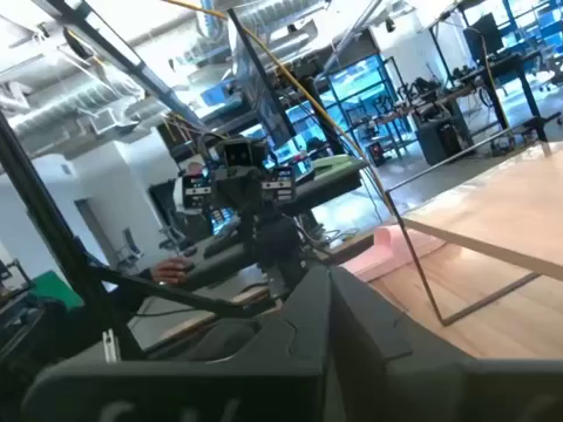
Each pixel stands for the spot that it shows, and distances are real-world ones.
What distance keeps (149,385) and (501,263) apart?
58.2cm

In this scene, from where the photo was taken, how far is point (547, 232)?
25.1cm

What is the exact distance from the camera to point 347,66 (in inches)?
179.50

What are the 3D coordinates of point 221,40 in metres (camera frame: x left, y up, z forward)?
(0.674, 1.919, 4.320)

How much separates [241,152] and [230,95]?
4154 mm

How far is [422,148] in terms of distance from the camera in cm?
459.0

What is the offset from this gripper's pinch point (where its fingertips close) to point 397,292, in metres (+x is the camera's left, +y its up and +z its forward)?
(-0.165, -0.107, 0.475)

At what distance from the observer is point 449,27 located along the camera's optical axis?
4.344m

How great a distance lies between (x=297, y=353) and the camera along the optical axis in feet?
0.195

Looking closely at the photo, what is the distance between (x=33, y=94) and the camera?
13.205 ft

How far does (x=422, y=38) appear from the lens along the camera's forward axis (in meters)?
4.450

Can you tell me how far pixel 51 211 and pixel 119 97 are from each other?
167.89 inches

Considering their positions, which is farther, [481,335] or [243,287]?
[243,287]

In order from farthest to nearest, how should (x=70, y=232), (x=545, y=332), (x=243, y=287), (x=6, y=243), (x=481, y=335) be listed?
1. (x=6, y=243)
2. (x=243, y=287)
3. (x=70, y=232)
4. (x=481, y=335)
5. (x=545, y=332)

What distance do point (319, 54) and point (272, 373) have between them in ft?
16.133

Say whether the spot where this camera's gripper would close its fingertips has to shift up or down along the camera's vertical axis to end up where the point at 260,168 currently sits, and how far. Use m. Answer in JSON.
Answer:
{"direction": "up", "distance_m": 0.090}

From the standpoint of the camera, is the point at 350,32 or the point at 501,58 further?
the point at 350,32

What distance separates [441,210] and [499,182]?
0.215 ft

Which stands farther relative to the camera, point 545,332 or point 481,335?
point 481,335

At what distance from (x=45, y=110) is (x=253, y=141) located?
4447 millimetres

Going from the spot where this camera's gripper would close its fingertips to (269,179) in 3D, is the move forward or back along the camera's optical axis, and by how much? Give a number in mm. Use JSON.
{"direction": "forward", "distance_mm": 501}

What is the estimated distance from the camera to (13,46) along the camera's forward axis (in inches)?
126.75

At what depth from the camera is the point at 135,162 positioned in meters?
4.611

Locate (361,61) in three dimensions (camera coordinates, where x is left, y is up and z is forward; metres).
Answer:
(-0.970, 1.797, 4.548)

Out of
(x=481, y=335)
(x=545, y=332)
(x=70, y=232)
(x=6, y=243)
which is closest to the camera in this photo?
(x=545, y=332)

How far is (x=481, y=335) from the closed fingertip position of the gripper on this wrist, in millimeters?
372

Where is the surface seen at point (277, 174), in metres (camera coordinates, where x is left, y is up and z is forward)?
(0.006, 0.059, 0.616)
